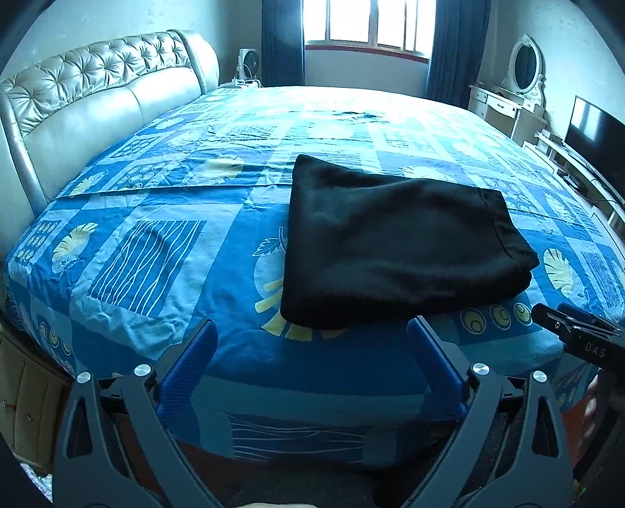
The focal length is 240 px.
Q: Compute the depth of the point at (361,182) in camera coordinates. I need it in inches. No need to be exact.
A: about 12 in
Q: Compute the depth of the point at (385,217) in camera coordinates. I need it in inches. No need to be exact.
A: about 10 in
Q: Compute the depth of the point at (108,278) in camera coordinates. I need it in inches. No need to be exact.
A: about 9 in
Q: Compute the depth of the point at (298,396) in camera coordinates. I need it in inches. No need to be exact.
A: about 7 in
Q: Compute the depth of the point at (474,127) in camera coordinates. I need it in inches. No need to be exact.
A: about 35 in
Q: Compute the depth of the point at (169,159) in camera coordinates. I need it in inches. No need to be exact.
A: about 20 in
